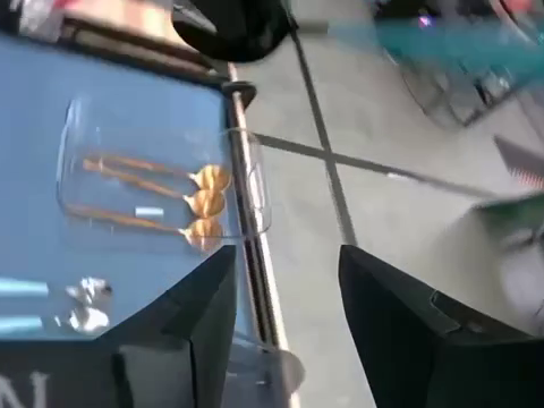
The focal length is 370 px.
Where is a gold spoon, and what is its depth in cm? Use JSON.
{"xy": [207, 202], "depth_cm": 55.2}
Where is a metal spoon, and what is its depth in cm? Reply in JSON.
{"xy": [212, 179], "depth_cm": 57.6}
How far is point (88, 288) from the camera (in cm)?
43.1
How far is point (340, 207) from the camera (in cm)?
202.3
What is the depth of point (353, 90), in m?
2.689
